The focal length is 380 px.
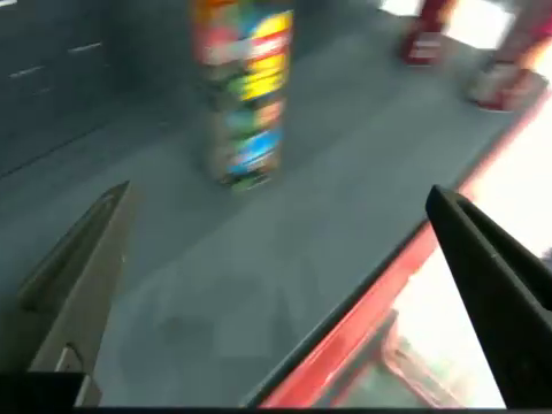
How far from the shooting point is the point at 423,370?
1.081 meters

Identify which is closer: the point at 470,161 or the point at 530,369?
the point at 530,369

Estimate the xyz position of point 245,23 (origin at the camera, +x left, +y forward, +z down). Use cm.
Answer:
(2.1, 25.6, -12.4)

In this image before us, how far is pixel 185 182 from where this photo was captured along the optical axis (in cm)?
40.6

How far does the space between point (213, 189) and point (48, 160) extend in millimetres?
164

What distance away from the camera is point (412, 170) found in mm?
427

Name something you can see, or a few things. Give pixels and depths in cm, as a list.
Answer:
- multicoloured can (246, 98): 30.5 cm

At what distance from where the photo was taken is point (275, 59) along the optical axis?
0.961 feet

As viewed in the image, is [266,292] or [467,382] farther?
[467,382]

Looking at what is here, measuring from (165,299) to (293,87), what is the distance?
343 mm

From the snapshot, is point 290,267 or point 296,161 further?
point 296,161

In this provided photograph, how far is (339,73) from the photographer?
1.825ft

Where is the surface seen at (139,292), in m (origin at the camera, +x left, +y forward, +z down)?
(0.121, 0.324, 0.076)

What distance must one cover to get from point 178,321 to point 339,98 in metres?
0.359

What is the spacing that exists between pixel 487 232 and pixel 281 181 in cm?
31.2

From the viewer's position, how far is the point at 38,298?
75 mm

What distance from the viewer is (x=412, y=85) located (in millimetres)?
540

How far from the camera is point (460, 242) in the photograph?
0.109 metres
